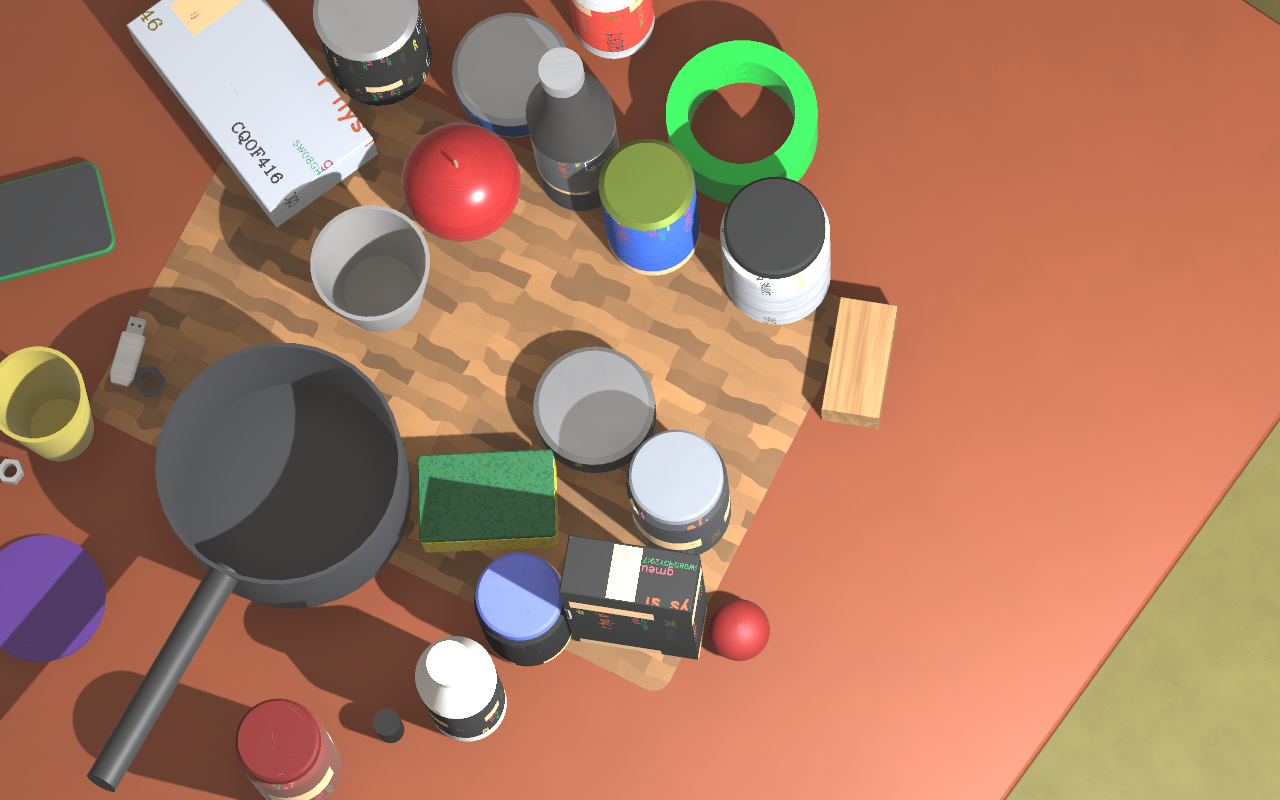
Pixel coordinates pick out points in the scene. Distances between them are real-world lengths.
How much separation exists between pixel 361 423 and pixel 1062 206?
1.707 feet

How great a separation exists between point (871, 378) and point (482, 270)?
11.48 inches

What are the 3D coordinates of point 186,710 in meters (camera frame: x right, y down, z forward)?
(-0.316, 0.216, 3.085)

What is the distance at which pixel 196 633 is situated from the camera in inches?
117.90

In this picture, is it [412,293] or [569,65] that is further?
[412,293]

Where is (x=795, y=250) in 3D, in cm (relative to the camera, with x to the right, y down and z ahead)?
(10.6, -10.2, 301.4)

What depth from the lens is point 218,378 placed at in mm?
3070

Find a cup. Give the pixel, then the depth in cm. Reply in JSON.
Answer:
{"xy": [371, 267], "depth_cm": 315.3}

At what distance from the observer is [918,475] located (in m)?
3.10

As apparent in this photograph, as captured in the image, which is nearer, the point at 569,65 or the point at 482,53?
the point at 569,65

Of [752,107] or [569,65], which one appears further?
[752,107]

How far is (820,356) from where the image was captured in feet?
10.26

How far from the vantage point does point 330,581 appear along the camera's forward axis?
3.04 metres

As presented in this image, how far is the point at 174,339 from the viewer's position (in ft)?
10.34

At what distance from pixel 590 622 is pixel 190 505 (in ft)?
1.02

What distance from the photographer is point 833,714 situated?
306.4 centimetres

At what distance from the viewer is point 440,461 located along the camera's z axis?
3.08 metres

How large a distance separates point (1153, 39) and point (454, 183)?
515 millimetres
